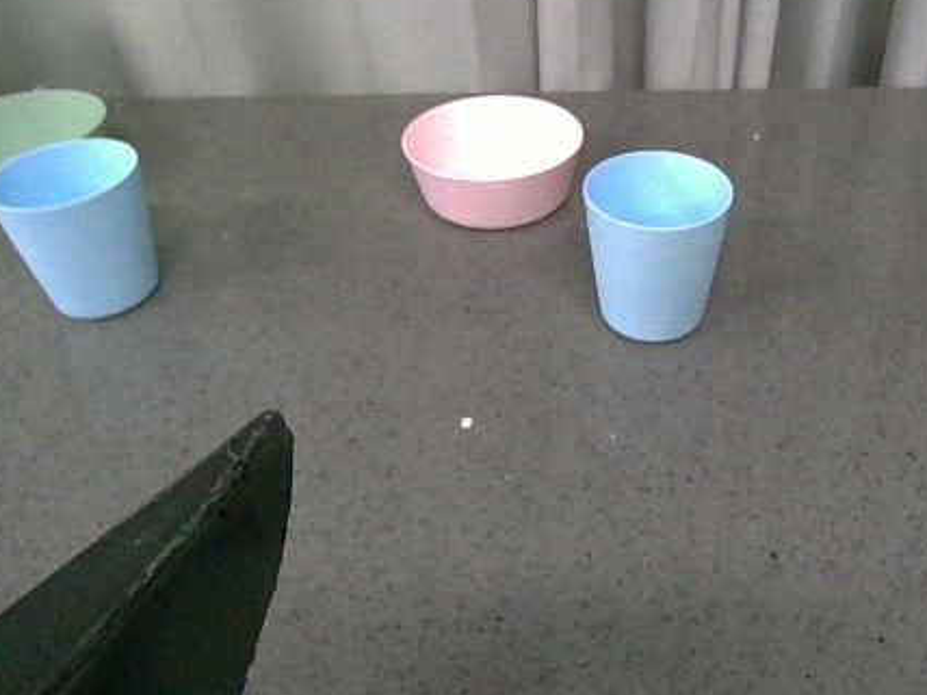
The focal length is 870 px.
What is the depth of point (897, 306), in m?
0.496
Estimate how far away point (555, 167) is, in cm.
54.6
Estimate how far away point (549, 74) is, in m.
0.738
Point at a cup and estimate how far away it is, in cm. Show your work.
Position in the image: (657, 204)
Edges: (658, 152), (658, 341)
Size in the image = 341 - 152 = 189 px
Physical size ≈ 10.4 cm
Distance from the camera = focal length × physical size / size in the image = 870 × 10.4 / 189 = 47.9 cm
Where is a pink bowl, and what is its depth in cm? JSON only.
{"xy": [490, 156], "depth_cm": 63.1}
